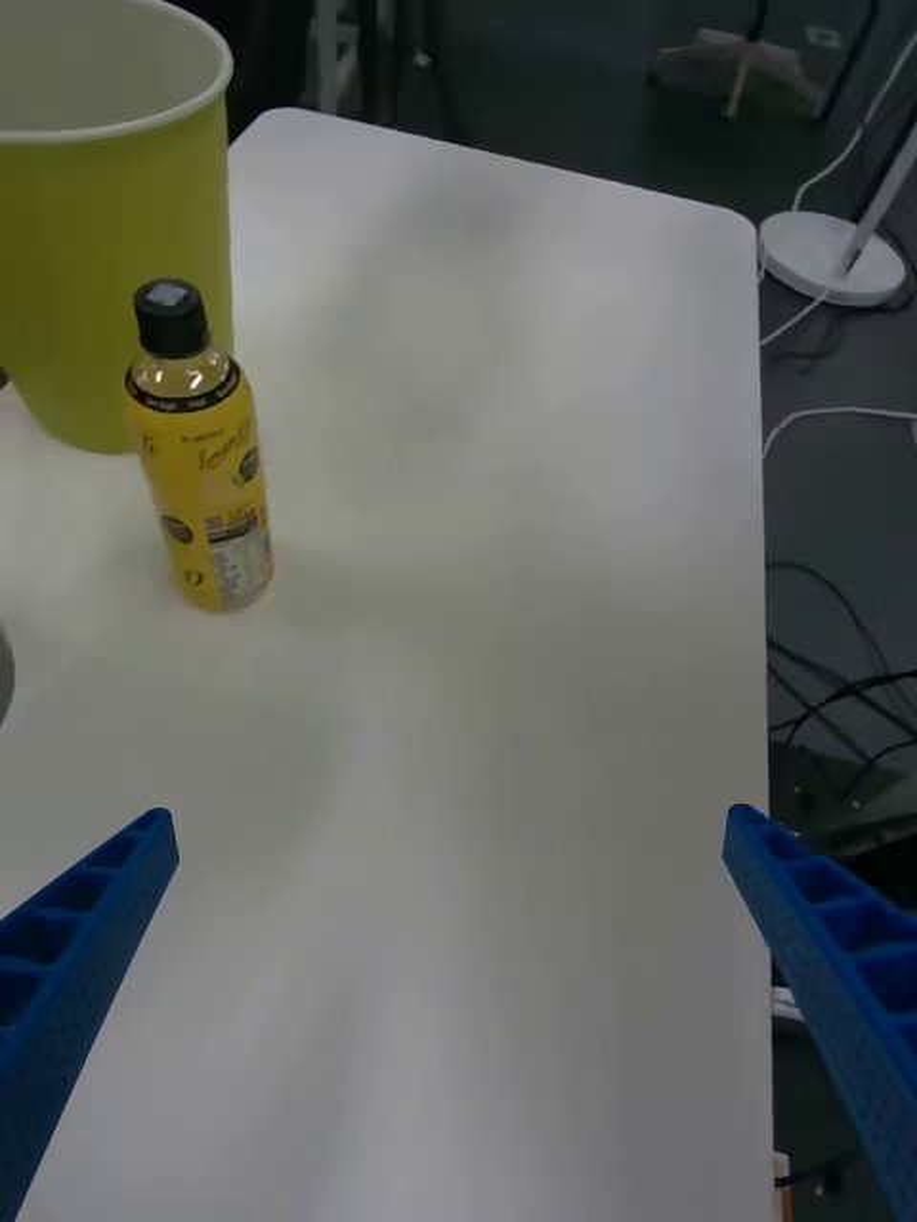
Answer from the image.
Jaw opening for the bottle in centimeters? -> 6.0
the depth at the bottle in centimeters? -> 38.9
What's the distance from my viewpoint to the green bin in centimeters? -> 42.1
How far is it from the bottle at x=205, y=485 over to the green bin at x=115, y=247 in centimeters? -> 15.8
